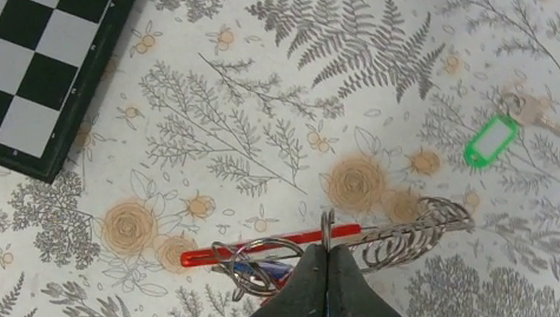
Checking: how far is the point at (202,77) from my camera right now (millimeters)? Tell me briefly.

The distance from the camera to the point at (202,77) is 409 mm.

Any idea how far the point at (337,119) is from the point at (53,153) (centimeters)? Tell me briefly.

From the point at (337,119) to the point at (53,153) it is 20.8 cm.

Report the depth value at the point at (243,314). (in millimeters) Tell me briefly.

The point at (243,314) has a depth from the camera of 372 mm.

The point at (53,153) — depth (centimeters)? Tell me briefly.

Measured from the camera, the point at (53,153) is 38.3 cm away.

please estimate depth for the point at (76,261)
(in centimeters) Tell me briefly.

The point at (76,261) lies at roughly 38.9 cm from the camera.

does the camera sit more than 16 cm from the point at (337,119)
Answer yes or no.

Yes.

